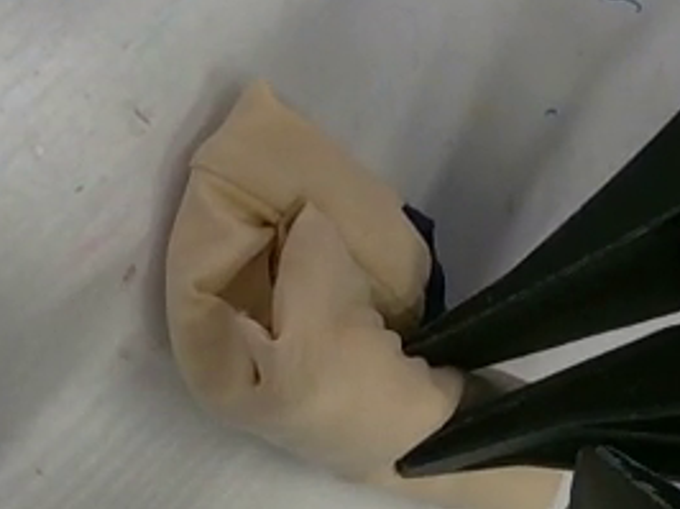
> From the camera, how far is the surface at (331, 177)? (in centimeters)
20.4 cm.
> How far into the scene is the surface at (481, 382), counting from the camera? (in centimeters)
22.4 cm.
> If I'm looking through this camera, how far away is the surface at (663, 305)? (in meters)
0.221 m.
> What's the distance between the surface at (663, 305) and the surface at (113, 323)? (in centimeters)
11.9 cm.
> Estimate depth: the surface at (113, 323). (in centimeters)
18.7 cm.
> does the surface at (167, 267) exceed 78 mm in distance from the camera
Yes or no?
Yes.
